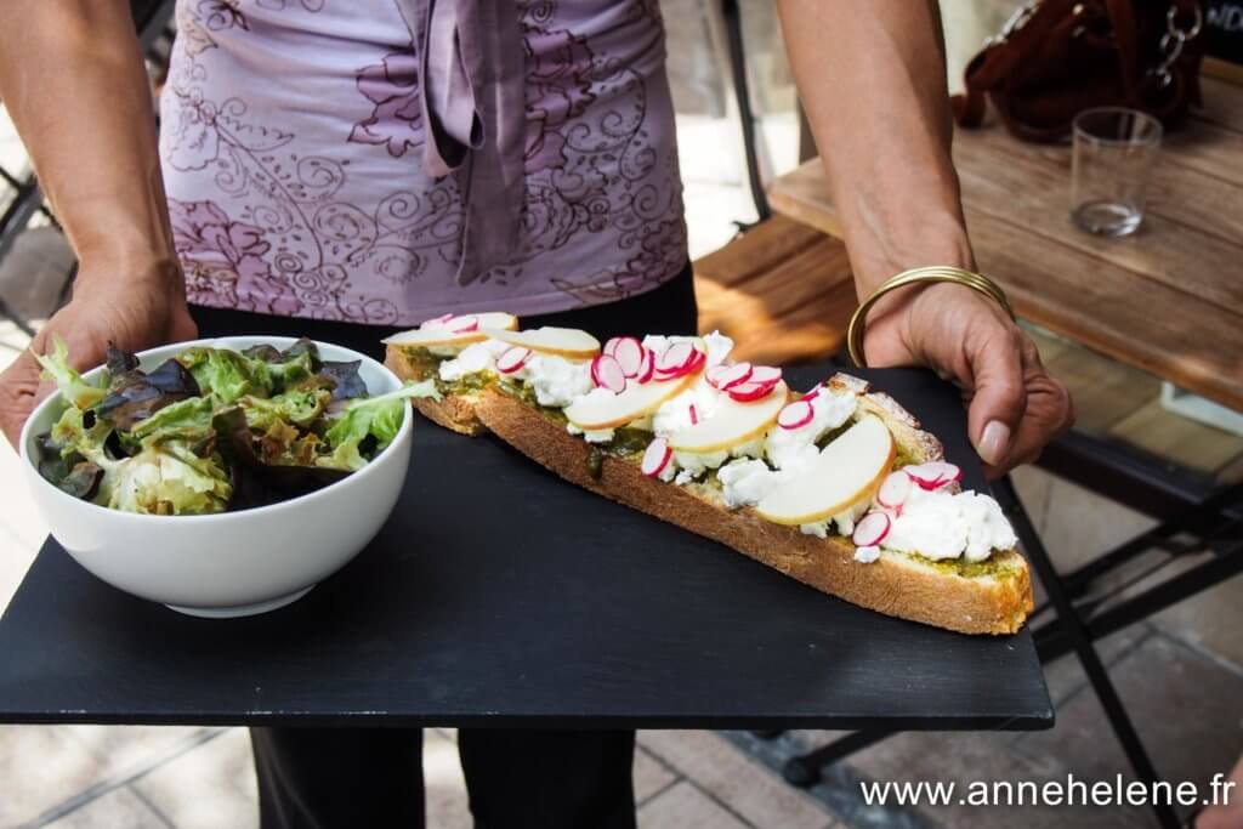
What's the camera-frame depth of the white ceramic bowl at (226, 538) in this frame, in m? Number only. 0.795
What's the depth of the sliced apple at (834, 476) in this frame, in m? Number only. 0.897
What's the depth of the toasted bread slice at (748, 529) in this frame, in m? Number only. 0.892
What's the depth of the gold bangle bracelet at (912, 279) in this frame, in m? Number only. 0.992
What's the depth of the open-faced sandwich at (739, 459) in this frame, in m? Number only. 0.919
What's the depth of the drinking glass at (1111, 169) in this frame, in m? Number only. 1.280
